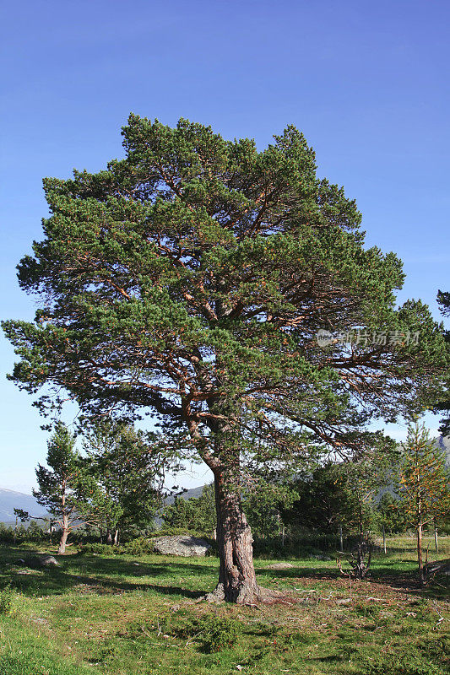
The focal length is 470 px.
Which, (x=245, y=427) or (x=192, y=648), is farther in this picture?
(x=245, y=427)

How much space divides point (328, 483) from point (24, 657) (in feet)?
90.0

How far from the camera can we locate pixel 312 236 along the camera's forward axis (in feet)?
42.3

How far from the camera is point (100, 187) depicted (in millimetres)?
15422

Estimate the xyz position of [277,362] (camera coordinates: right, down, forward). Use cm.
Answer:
(134, 64, 1196)

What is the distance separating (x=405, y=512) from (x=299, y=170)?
1293 centimetres

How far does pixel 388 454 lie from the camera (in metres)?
14.9

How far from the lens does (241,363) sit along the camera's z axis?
1162 centimetres

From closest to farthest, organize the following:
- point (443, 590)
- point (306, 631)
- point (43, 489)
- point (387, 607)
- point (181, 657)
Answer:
point (181, 657) < point (306, 631) < point (387, 607) < point (443, 590) < point (43, 489)

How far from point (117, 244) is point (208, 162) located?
16.3 feet

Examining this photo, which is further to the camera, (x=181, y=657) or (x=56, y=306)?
(x=56, y=306)

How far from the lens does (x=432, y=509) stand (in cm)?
1727

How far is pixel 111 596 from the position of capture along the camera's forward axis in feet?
48.1

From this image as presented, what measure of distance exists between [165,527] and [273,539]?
32.3 feet

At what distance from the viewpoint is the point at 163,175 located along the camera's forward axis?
1510 cm

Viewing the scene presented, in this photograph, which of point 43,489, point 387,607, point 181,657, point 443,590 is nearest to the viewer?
point 181,657

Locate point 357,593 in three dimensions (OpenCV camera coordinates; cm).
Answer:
(435, 841, 1539)

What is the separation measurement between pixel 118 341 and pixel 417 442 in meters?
12.4

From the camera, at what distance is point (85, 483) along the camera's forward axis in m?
31.2

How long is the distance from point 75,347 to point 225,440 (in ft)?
15.3

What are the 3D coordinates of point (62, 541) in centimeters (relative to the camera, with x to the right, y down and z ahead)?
(-1115, 1395, 3206)

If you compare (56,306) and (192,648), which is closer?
(192,648)

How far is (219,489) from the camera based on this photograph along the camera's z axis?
47.5 ft
